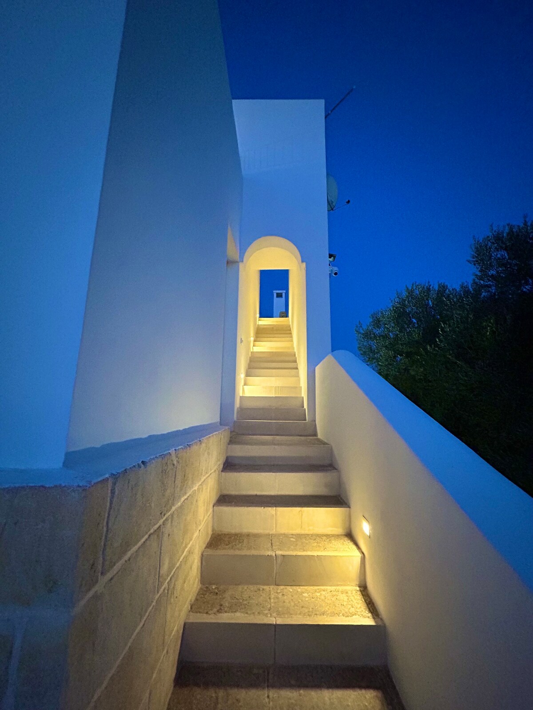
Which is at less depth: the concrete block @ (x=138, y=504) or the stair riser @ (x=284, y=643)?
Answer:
The concrete block.
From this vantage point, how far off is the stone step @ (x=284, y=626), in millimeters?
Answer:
Approx. 1643 millimeters.
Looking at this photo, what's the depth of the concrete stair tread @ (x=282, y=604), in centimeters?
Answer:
Approx. 178.0 centimeters.
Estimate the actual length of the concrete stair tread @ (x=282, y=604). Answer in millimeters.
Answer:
Approx. 894 millimeters.
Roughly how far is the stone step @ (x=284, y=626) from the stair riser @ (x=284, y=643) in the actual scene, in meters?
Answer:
Approx. 0.075 meters.
